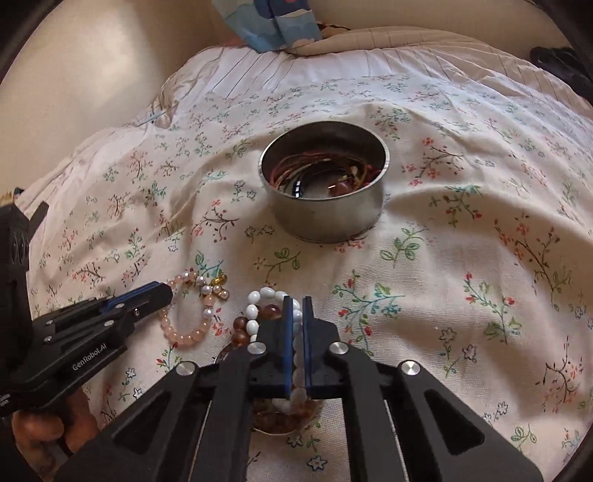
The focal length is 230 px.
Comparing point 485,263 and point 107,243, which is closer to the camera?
point 485,263

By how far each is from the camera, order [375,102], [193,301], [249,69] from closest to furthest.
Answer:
[193,301], [375,102], [249,69]

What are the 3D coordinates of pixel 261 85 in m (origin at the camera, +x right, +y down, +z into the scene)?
(-0.098, -0.434, 0.488)

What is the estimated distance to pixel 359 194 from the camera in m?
0.134

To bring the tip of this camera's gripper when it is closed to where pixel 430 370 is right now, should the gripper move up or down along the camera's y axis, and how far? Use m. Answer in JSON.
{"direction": "down", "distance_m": 0.030}

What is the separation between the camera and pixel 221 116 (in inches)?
14.43

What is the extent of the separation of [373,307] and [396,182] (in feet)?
0.374

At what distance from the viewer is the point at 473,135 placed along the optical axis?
0.148 m

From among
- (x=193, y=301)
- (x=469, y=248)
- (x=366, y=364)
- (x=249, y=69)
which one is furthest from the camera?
(x=249, y=69)

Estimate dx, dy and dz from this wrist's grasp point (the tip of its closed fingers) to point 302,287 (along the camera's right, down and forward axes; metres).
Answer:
(0.002, -0.010, 0.025)

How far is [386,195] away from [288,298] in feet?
0.409

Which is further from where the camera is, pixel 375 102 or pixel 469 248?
pixel 375 102

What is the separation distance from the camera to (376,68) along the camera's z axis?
0.387m

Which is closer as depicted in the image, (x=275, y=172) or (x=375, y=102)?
(x=275, y=172)

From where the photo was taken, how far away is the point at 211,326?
14.8 centimetres

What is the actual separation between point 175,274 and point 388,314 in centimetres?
17.7

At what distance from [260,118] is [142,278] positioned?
313mm

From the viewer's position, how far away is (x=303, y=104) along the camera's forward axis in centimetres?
32.1

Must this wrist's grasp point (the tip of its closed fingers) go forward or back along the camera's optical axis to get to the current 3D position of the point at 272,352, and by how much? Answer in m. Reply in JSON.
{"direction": "back", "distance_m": 0.049}

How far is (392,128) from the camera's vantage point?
0.648 feet

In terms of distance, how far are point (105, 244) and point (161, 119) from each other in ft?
1.508

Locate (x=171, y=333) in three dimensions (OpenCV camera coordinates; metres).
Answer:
(-0.099, 0.066, 0.151)

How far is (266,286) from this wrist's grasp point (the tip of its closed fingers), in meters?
0.040

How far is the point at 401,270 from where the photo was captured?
0.453 feet

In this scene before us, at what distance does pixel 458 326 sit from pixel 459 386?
0.117 feet

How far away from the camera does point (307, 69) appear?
49.3cm

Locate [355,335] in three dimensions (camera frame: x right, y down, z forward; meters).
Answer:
(0.034, 0.050, 0.124)
